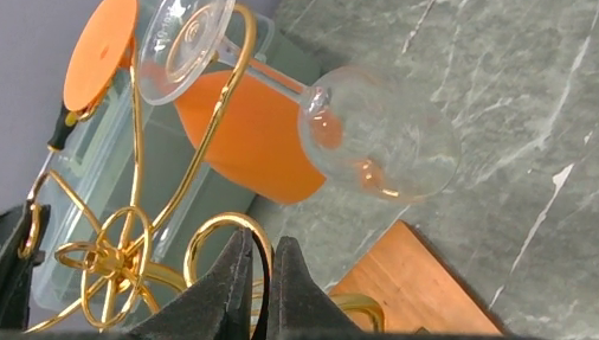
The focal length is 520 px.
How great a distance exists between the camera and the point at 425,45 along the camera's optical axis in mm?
563

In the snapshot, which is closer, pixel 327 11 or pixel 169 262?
pixel 169 262

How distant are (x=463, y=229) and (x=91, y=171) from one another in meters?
0.40

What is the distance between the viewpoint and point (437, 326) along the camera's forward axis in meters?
0.45

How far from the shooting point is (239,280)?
10.4cm

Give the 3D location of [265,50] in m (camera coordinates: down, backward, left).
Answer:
(-0.133, -0.575, 0.038)

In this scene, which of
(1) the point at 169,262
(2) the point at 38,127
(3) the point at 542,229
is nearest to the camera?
(3) the point at 542,229

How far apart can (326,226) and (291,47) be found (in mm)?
214

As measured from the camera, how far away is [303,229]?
610mm

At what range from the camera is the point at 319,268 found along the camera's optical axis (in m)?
0.58

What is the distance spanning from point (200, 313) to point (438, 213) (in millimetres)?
434

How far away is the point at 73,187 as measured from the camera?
0.59 meters

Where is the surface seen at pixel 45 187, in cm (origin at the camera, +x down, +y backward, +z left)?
(2.3, -64.6, 32.5)

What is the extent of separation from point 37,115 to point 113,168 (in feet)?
0.67

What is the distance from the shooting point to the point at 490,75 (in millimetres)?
496

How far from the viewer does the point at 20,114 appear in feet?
2.18

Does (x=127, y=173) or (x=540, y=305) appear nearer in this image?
(x=540, y=305)

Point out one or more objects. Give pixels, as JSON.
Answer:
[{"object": "clear wine glass", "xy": [379, 146]}]
